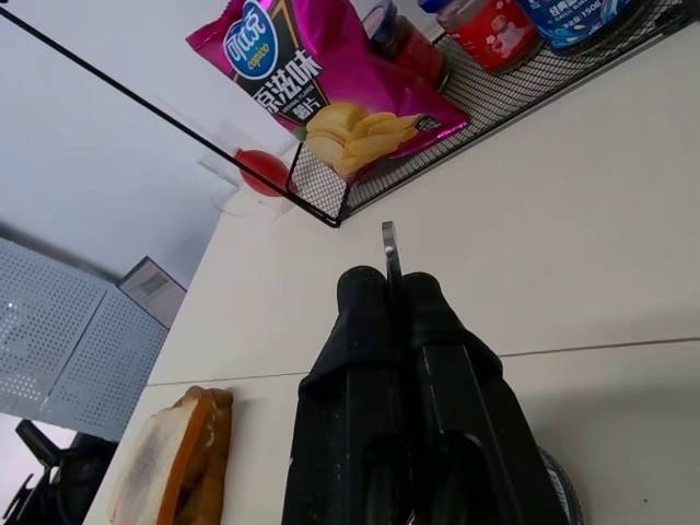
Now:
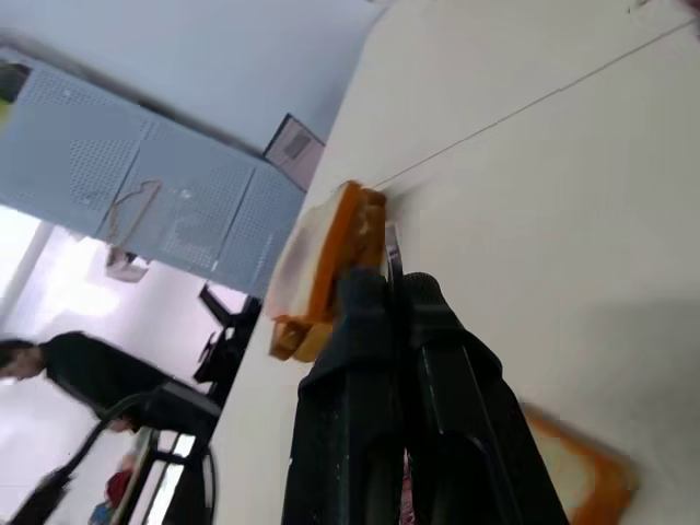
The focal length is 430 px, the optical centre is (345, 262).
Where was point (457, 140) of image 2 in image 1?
[287, 371]
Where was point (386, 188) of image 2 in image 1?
[233, 387]
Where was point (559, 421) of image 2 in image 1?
out of view
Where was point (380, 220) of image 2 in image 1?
[226, 424]
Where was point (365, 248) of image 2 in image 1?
[211, 460]
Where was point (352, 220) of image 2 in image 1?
[200, 434]
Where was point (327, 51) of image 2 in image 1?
[189, 207]
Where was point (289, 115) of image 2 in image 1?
[147, 258]
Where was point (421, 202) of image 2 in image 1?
[259, 419]
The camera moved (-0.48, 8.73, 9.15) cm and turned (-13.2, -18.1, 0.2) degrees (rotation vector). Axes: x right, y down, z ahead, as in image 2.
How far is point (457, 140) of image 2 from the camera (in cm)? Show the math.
Same point in image 1: (287, 371)
Lens distortion: small
Without the rotation = (287, 371) rotated by (13.2, 18.1, -0.2) degrees = (425, 269)
Disparity in y = 269 - 140 = 129 px
Pixels from centre = 269 - 262 = 7 px
Depth = (focal length * move down - pixels from centre * move ahead) / disparity = (430 * 8.73 - 7 * 9.15) / 129 = (3753.9 - 64.05) / 129 = 3689.85 / 129 = 28.6 cm
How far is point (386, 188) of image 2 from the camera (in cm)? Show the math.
Same point in image 1: (233, 387)
Lens distortion: small
Without the rotation = (233, 387) rotated by (13.2, 18.1, -0.2) degrees = (374, 282)
Disparity in y = 282 - 188 = 94 px
Pixels from centre = 282 - 262 = 20 px
Depth = (focal length * move down - pixels from centre * move ahead) / disparity = (430 * 8.73 - 20 * 9.15) / 94 = (3753.9 - 183) / 94 = 3570.9 / 94 = 38.0 cm
